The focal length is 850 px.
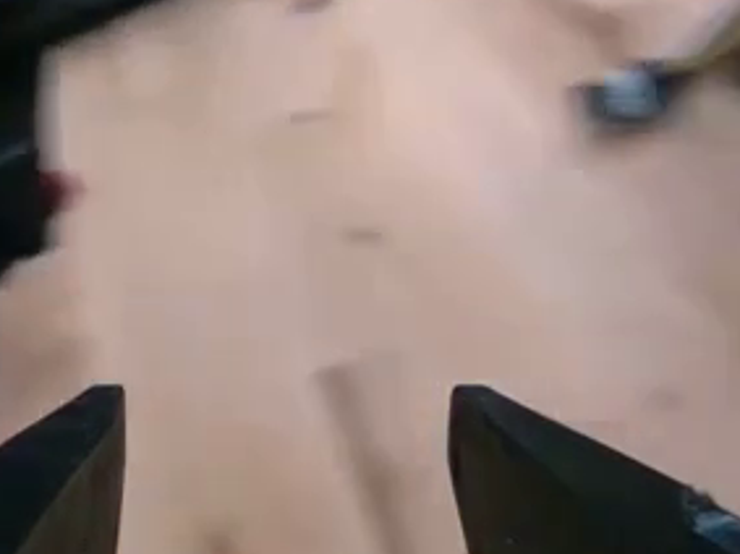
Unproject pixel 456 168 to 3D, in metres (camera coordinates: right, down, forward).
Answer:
(0.035, -0.047, 0.381)

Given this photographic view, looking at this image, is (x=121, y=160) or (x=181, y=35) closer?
(x=121, y=160)

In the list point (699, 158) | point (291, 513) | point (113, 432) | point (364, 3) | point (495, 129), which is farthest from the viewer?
point (364, 3)

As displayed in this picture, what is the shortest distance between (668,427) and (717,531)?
225mm

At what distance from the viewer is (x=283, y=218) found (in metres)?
0.384

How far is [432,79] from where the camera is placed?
425mm

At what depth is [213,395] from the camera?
329mm

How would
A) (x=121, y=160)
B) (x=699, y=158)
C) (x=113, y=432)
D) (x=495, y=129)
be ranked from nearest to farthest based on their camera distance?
(x=113, y=432), (x=699, y=158), (x=495, y=129), (x=121, y=160)

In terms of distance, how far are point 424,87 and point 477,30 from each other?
1.81 inches

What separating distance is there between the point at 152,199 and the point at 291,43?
0.421ft

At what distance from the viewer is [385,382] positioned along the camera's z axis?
1.042 ft

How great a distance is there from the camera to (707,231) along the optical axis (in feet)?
1.092

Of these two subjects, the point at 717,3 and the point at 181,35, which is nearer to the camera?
the point at 717,3

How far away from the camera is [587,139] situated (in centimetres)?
37.5

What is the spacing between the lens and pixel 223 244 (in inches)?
15.08

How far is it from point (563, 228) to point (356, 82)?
0.145 m

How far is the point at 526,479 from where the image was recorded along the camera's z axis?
0.088m

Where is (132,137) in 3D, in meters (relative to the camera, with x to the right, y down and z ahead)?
(-0.132, -0.078, 0.451)

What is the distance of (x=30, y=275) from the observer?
0.397 metres

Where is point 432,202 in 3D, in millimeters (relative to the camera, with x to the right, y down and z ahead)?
(25, -32, 372)

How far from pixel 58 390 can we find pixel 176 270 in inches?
2.98

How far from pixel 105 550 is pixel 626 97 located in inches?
12.65
